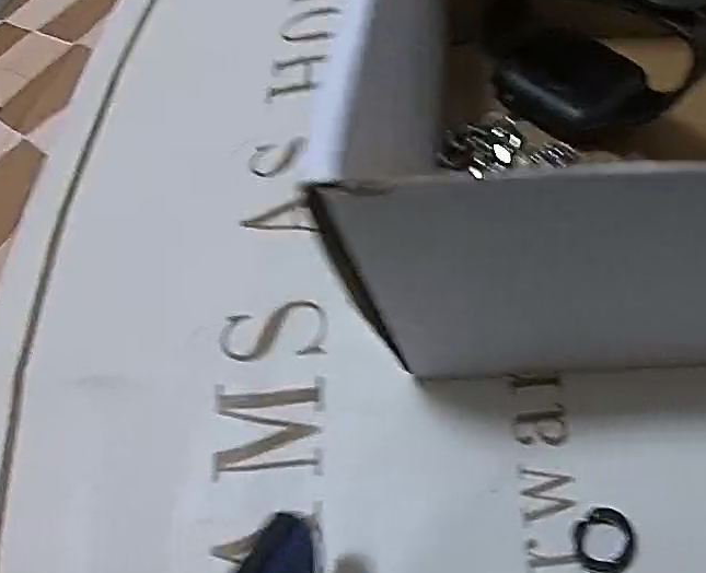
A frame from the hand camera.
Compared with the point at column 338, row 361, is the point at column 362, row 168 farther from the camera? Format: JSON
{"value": false}
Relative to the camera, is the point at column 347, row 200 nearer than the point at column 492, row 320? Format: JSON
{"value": true}
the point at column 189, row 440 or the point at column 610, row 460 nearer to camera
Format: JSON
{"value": "point at column 610, row 460"}
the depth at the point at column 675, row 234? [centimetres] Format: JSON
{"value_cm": 9.1}
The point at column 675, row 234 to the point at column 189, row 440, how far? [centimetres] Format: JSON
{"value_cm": 12.1}
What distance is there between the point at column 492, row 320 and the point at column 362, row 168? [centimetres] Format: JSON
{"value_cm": 3.7}
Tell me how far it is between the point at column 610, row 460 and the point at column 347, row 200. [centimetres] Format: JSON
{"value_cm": 8.0}
